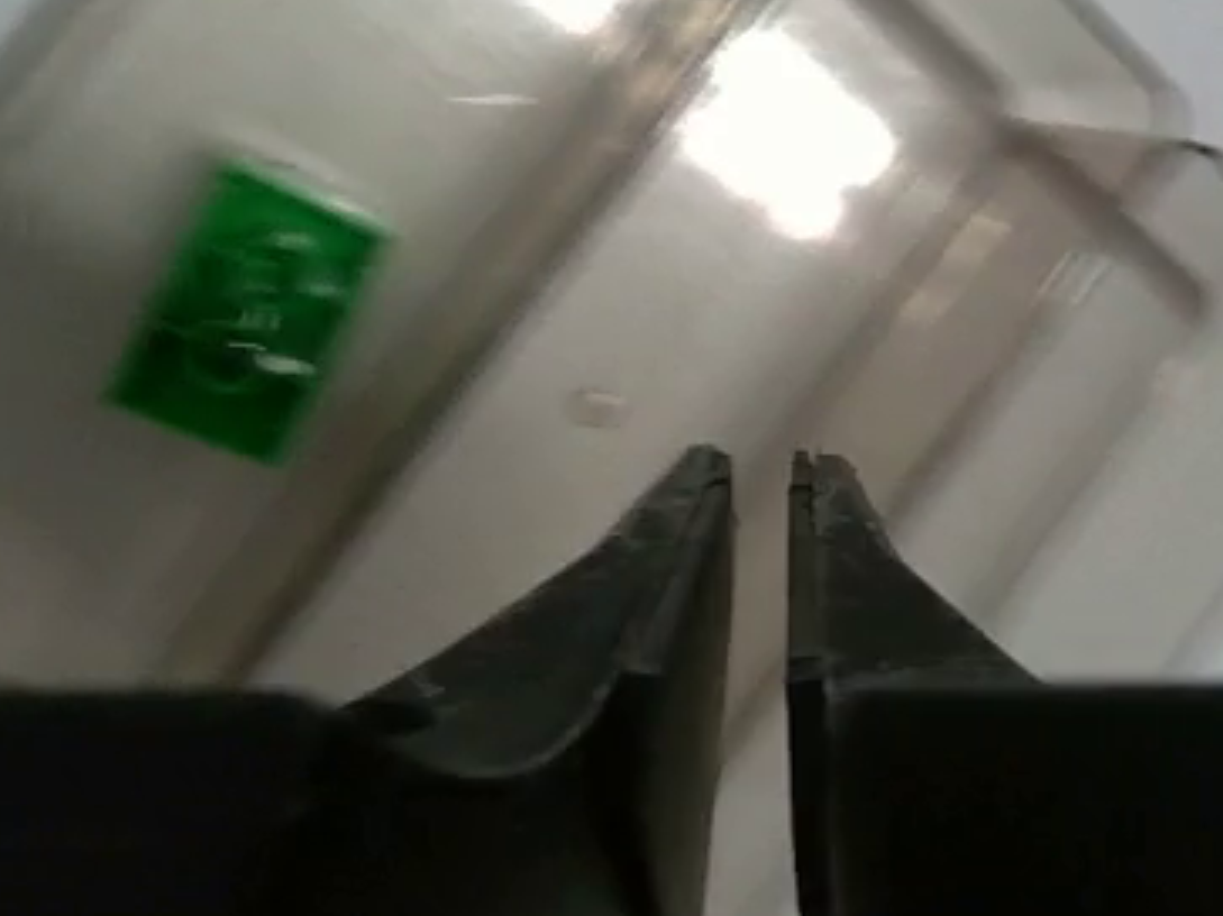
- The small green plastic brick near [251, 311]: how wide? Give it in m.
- 0.030 metres.
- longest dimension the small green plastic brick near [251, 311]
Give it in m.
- 0.046 metres.
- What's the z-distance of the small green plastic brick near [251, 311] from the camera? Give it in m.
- 0.227 metres.
